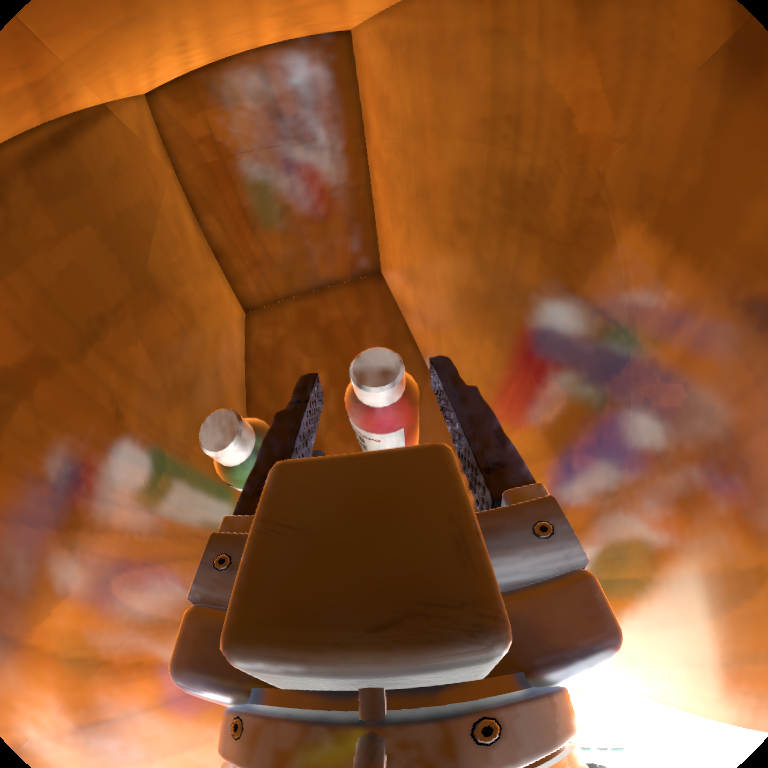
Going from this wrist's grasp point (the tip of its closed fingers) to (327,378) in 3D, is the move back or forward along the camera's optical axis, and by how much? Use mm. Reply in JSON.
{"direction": "forward", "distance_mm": 167}

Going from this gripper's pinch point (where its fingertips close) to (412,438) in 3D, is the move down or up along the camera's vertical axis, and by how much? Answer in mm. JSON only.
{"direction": "down", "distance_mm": 41}

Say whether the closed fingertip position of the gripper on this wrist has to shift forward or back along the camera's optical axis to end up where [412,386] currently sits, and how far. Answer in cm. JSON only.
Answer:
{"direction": "forward", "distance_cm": 2.6}

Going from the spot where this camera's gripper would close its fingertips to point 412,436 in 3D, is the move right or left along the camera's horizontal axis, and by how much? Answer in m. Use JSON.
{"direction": "right", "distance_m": 0.024}

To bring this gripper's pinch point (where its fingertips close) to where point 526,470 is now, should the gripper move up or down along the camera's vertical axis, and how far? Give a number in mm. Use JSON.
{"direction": "down", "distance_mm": 28}

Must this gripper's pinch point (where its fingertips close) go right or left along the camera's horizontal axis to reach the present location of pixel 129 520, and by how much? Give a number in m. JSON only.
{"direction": "left", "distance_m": 0.118}

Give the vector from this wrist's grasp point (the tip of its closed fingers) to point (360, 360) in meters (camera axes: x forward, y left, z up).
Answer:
(0.007, 0.008, 0.010)

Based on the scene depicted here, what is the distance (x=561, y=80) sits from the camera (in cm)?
4.9

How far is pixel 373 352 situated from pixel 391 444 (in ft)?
0.21

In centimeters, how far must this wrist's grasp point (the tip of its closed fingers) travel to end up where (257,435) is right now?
8.1

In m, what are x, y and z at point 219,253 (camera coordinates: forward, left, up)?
(0.323, 0.200, 0.158)

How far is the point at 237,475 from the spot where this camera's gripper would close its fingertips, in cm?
10.2

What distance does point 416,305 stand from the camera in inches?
11.95

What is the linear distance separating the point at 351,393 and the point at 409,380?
37mm

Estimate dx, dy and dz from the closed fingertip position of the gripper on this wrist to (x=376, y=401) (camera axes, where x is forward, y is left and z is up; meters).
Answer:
(0.005, -0.001, -0.013)

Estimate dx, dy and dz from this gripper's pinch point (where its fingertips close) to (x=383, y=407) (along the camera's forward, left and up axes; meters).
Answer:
(0.013, -0.004, -0.016)

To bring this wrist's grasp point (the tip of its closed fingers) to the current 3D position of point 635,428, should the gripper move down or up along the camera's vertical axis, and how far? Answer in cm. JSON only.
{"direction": "down", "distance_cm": 1.7}

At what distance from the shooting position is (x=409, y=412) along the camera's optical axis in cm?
18.8

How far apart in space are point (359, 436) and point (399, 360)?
6.6cm

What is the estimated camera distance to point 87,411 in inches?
3.92
